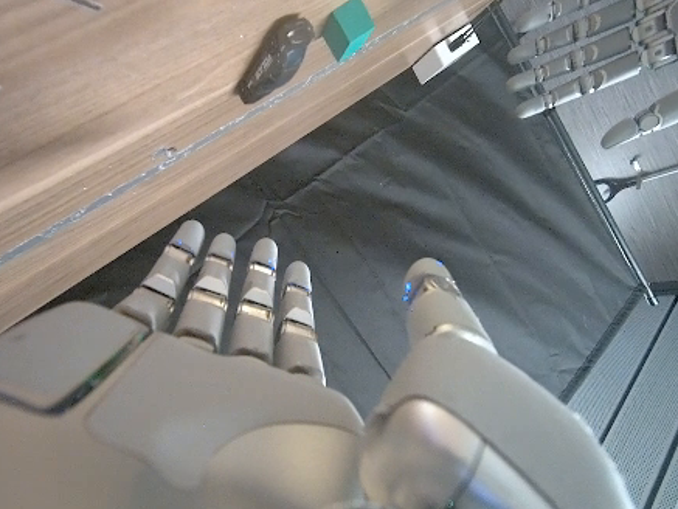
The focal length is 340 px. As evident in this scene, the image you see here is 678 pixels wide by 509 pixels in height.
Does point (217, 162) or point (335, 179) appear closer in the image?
point (217, 162)

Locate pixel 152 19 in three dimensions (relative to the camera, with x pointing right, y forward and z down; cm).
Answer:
(-8.1, 14.4, -9.4)

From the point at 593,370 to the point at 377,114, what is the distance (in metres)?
0.84

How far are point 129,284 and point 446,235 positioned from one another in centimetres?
67.9

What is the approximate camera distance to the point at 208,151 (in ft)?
1.16

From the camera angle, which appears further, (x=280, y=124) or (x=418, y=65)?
(x=418, y=65)

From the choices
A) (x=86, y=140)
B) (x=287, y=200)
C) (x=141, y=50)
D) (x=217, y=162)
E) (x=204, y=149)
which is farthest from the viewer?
(x=287, y=200)

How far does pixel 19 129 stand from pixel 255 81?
0.500 ft

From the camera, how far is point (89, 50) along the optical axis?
0.13 m

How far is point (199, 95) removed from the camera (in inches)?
9.21

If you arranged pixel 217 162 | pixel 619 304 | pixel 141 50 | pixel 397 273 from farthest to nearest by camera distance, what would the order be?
1. pixel 619 304
2. pixel 397 273
3. pixel 217 162
4. pixel 141 50

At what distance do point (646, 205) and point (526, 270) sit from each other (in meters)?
1.50

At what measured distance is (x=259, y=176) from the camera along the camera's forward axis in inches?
25.82

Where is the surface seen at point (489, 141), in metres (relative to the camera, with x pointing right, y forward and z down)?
(0.373, 0.969, -0.262)

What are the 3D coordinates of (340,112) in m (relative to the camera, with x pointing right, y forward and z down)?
(-0.003, 0.737, -0.269)

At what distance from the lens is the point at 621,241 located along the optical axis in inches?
44.72

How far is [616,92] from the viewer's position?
5.995 feet

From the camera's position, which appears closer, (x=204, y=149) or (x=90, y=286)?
(x=204, y=149)

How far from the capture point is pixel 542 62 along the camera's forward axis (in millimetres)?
416

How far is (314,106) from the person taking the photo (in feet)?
1.70

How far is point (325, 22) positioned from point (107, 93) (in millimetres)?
181

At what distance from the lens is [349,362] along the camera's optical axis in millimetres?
685

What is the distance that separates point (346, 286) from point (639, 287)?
98.0 cm
